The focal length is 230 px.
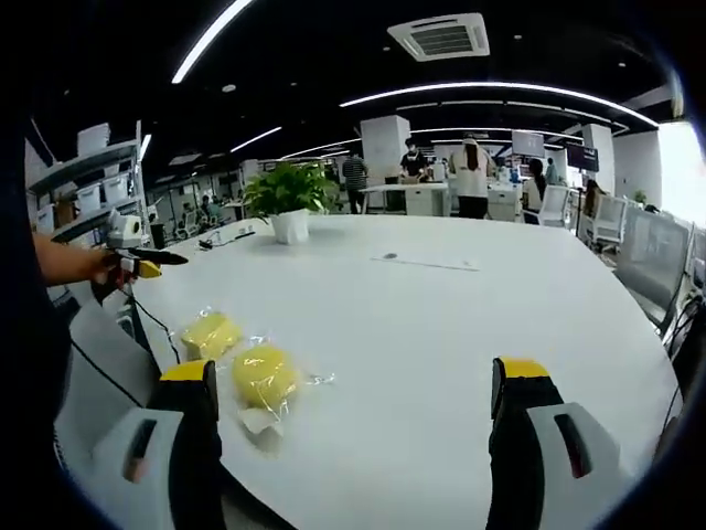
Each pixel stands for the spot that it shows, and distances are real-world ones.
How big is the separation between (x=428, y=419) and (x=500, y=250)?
0.573 m

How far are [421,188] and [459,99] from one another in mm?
2875

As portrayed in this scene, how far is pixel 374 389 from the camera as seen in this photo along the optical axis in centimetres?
24.3

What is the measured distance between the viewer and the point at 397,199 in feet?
12.720

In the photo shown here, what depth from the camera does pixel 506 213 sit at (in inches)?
97.81

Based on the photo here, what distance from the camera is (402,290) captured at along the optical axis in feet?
1.510

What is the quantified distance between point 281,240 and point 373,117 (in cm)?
515.3

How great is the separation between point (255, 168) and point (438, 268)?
617.5 cm

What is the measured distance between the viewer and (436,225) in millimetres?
931

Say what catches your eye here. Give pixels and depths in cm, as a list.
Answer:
- potted plant [289,200]: 82.1 cm
- rounder block [266,378]: 22.0 cm
- flatter block [209,335]: 30.1 cm
- large white table [464,332]: 31.1 cm

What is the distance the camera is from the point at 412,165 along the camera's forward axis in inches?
151.62

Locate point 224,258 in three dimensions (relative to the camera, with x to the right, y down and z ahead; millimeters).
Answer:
(-523, -9, 831)

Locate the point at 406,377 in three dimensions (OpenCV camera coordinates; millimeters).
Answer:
(63, 142, 254)

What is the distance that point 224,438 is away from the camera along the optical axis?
170mm

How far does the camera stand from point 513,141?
7.227 ft

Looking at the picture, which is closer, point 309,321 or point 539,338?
point 539,338

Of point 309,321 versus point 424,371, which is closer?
point 424,371

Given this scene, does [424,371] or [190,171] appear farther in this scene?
[190,171]
